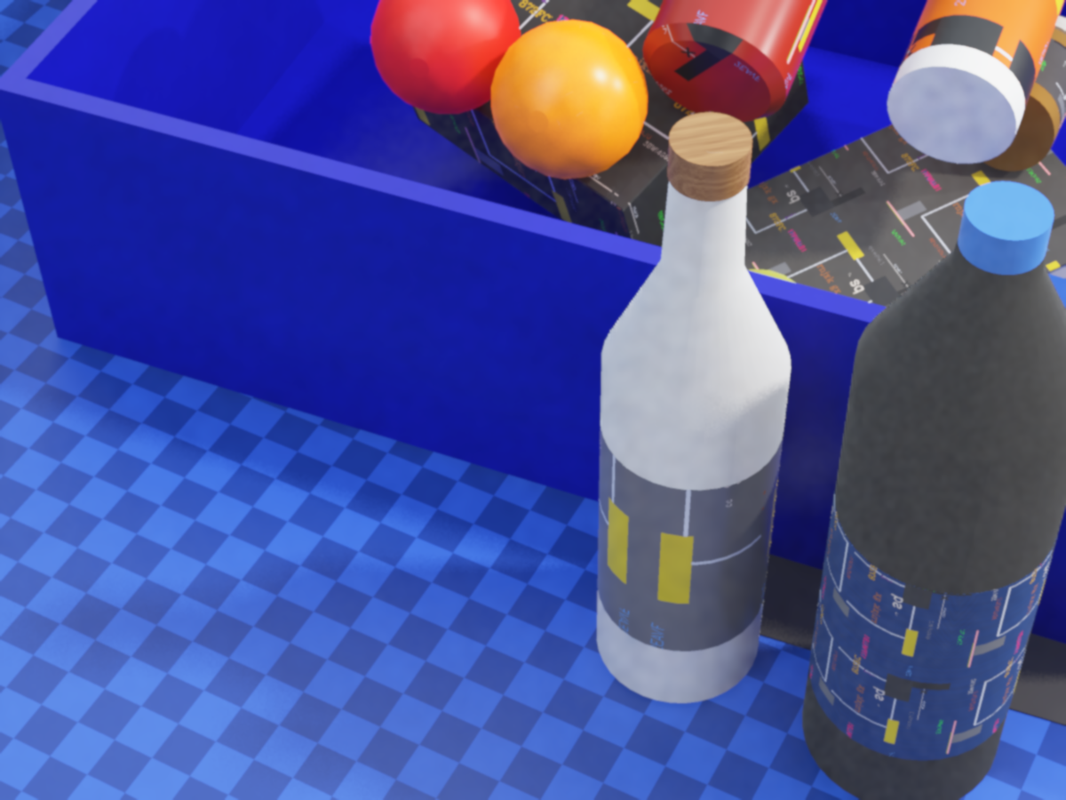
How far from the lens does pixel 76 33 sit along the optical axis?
39.64 inches

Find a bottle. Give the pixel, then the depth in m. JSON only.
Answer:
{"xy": [690, 439], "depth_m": 0.797}

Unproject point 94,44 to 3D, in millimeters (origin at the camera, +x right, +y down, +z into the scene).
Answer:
(-221, -180, 1025)

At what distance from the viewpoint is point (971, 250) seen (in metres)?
0.693

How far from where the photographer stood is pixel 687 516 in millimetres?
831

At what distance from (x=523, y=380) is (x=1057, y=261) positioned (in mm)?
276

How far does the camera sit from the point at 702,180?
729mm

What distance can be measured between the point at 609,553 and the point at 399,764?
137 millimetres

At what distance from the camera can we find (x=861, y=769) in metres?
0.877

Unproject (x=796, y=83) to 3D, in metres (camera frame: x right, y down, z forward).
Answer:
(0.141, -0.170, 1.089)

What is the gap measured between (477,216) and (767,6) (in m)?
0.192

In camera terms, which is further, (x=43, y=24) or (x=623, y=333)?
(x=43, y=24)

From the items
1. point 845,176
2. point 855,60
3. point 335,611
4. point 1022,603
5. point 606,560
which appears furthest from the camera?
point 855,60

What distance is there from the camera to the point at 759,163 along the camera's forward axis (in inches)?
46.49

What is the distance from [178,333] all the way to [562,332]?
0.749ft

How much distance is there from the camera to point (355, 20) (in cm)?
128.0

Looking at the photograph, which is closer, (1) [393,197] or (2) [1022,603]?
(2) [1022,603]

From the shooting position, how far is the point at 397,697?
3.064 ft
